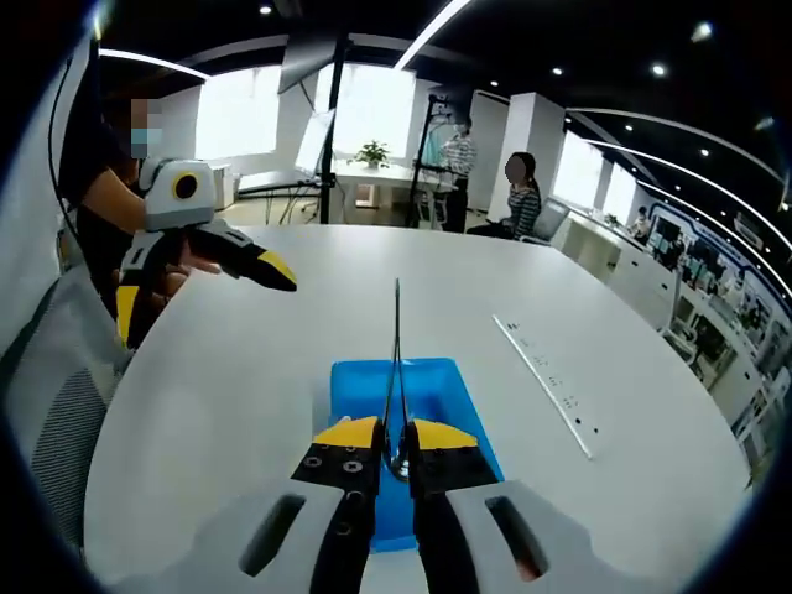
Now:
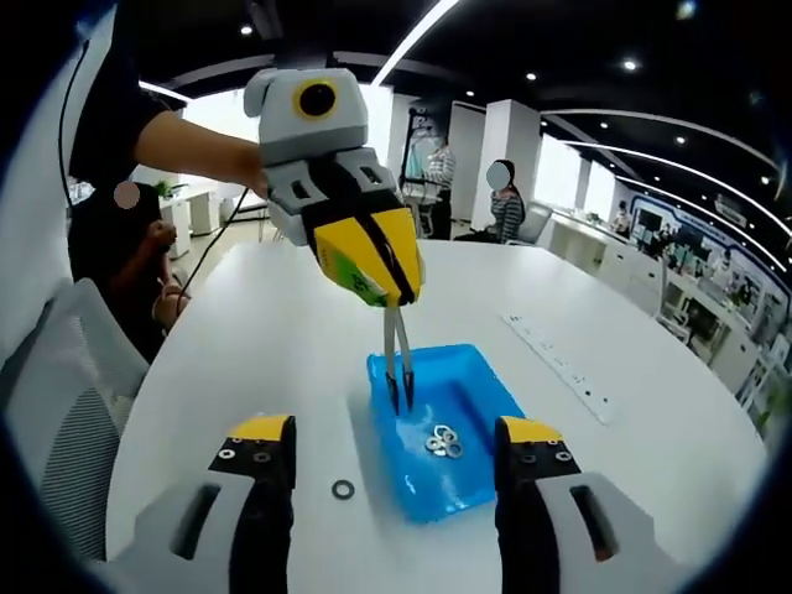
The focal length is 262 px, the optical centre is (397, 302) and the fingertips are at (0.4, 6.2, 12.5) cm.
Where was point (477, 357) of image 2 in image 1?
[454, 373]
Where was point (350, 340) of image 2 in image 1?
[332, 337]
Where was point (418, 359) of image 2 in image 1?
[390, 370]
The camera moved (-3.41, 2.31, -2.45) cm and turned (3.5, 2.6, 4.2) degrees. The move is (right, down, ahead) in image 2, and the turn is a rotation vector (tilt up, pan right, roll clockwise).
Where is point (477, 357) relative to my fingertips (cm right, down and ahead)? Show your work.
In image 1: (454, 373)
Lens distortion: small
Without the rotation = (454, 373) rotated by (-3.5, -2.6, -4.2) degrees = (448, 386)
Disparity in x = 448 − 477 = -29 px
Pixels from centre = 448 − 397 = 51 px
Depth = (focal length × move right − pixels from centre × move ahead) / disparity = (262 × (-3.41) − 51 × (-2.45)) / (-29) = (-893.42 − (-124.95)) / (-29) = -768.47 / (-29) = 26.5 cm
Right of the camera ≈ 8.4 cm
Down from the camera ≈ 5.8 cm
Offset = (right, down, depth) − fingertips = (8.4, 5.8, 26.5) − (0.4, 6.2, 12.5) = (8.0, -0.4, 14.0) cm
Between the fingers? no
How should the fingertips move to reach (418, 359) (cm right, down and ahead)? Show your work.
In image 1: (390, 370)
Lens distortion: small
Without the rotation = (390, 370) rotated by (-3.5, -2.6, -4.2) degrees = (384, 388)
Disparity in x = 384 − 418 = -34 px
Pixels from centre = 384 − 397 = -13 px
Depth = (focal length × move right − pixels from centre × move ahead) / disparity = (262 × (-3.41) − (-13) × (-2.45)) / (-34) = (-893.42 − 31.85) / (-34) = -925.27 / (-34) = 27.2 cm
Right of the camera = (x − centre x) × depth / focal length = (418 − 397) × 27.2 / 262 = 2.2 cm
Down from the camera = (y − centre y) × depth / focal length = (359 − 302) × 27.2 / 262 = 5.9 cm
Offset = (right, down, depth) − fingertips = (2.2, 5.9, 27.2) − (0.4, 6.2, 12.5) = (1.8, -0.3, 14.7) cm
Between the fingers? no
